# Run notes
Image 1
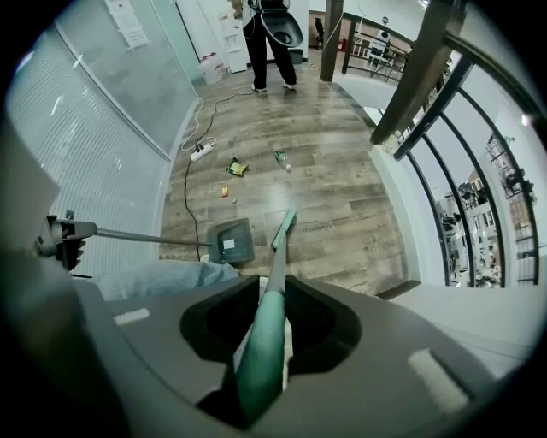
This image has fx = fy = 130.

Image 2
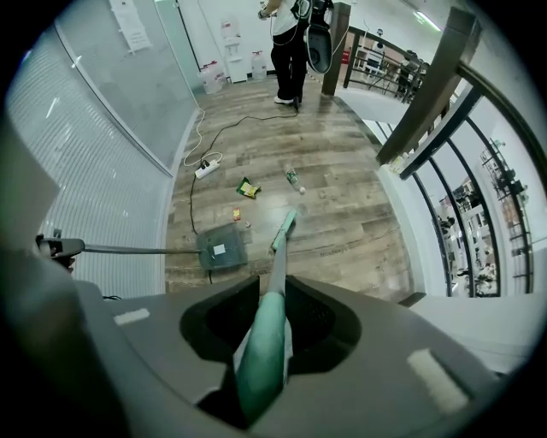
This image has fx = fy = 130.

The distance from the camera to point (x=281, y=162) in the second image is 100.9 cm.
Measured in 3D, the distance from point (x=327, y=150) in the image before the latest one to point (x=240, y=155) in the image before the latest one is 70.3 cm.
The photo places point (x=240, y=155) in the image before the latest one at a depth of 98.9 cm.
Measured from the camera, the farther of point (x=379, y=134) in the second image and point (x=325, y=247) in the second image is point (x=379, y=134) in the second image.
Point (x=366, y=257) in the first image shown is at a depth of 67.7 cm.
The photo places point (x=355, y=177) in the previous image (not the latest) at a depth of 83.7 cm.
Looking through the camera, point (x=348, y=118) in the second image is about 123.0 cm away.
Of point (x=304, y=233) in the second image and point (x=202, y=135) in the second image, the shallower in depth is point (x=304, y=233) in the second image.
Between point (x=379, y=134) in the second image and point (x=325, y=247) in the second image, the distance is 325.9 cm.
